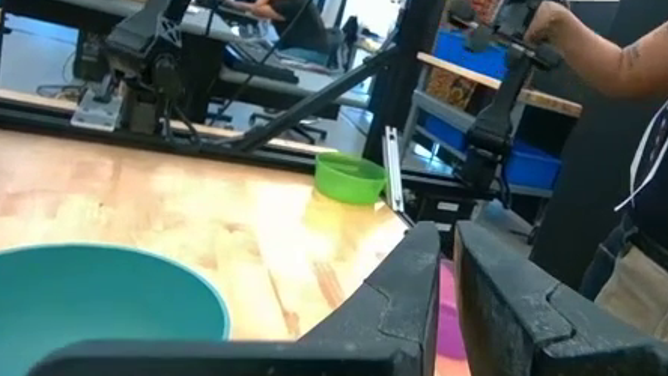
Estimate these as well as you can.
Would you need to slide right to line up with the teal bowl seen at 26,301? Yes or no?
no
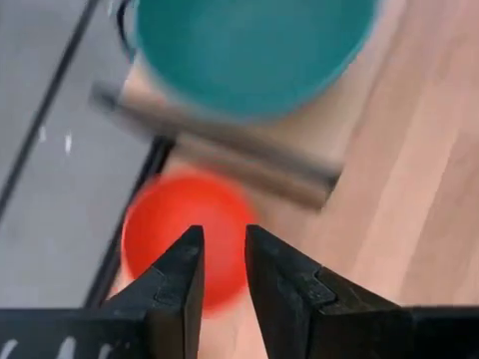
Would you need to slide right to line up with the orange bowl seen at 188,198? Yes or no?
no
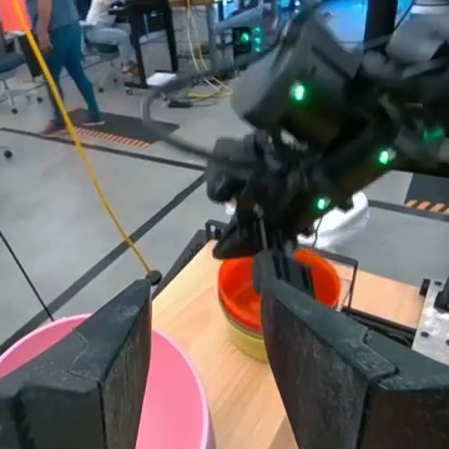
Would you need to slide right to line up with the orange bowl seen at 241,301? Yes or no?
yes
